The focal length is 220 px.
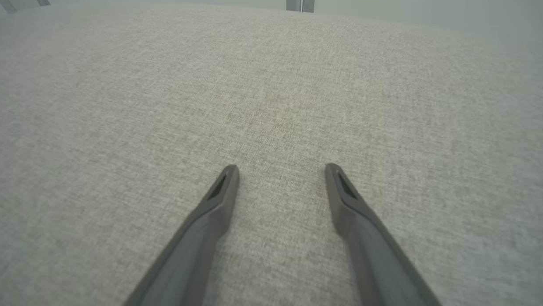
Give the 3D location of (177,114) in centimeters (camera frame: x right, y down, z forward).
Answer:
(-5.6, -2.3, 13.0)

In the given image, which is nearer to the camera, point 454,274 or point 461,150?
point 454,274

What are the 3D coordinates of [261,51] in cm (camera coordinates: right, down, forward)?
(-0.8, -8.2, 17.6)

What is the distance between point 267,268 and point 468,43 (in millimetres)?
252

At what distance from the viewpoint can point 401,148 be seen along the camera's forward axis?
10.9 cm

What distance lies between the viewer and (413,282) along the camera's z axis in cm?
5.7

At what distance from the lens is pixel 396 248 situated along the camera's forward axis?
0.214ft

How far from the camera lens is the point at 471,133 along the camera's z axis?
11.5 cm

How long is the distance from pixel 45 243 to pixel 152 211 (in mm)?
46

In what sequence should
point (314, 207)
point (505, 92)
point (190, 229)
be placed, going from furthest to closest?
point (505, 92) → point (314, 207) → point (190, 229)

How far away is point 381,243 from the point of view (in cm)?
6.7

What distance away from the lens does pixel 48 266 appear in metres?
0.08

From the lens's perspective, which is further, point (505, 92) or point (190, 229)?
point (505, 92)

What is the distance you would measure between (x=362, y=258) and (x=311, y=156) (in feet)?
0.17

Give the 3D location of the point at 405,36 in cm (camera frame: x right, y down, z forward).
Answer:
(12.3, -10.6, 19.5)

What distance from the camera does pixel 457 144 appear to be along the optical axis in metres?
0.11

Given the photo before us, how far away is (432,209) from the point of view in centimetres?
9.0

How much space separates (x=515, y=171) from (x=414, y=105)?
0.187 ft

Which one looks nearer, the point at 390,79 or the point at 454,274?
the point at 454,274

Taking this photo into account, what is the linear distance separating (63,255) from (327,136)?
0.13 metres

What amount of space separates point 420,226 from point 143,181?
12.3cm

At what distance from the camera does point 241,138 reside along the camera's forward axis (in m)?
0.12

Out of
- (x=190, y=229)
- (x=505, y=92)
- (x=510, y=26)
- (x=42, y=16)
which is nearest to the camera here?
(x=190, y=229)
